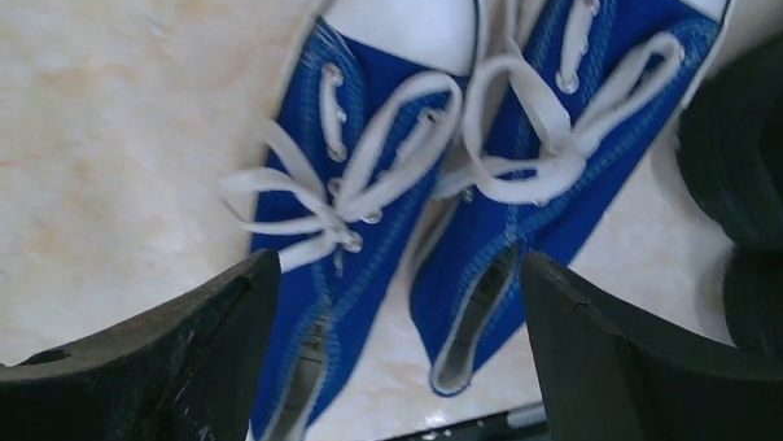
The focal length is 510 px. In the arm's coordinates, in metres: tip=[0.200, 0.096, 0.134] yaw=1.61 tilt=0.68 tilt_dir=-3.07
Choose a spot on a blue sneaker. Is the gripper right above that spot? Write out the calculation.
Blue sneaker: pixel (617, 18)
Going straight down, the gripper lands at: (408, 205)
Offset right in the image ≈ 0.089 m
Offset up in the image ≈ 0.081 m
Image right, in the arm's axes = (cos(yaw), sin(yaw)) = (cos(1.61), sin(1.61)) = (-0.039, 0.999)
Image up, in the arm's axes = (-sin(yaw), cos(yaw)) = (-0.999, -0.039)
Move = offset right × image right + offset up × image up = 0.089 × (-0.039, 0.999) + 0.081 × (-0.999, -0.039) = (-0.084, 0.086) m
New position = tip + move = (0.200, 0.096) + (-0.084, 0.086) = (0.116, 0.182) m
Distance to move = √((-0.084)² + 0.086²) = 0.120 m
Lined up (within 0.02 m)? 0.120 ≥ 0.02, so no
